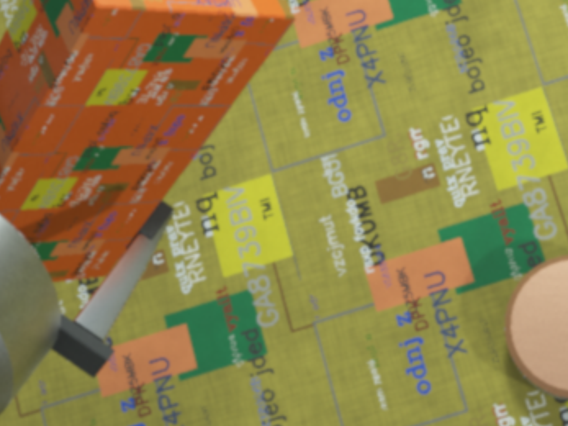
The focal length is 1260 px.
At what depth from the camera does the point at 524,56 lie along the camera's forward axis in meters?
0.799

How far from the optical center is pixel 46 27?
1.507ft

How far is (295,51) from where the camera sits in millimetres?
835

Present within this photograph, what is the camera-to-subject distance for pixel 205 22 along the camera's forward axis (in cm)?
46.4

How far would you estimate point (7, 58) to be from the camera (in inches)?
19.04

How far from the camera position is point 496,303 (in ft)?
2.523

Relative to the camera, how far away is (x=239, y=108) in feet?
2.739

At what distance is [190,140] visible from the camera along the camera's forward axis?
1.742 feet
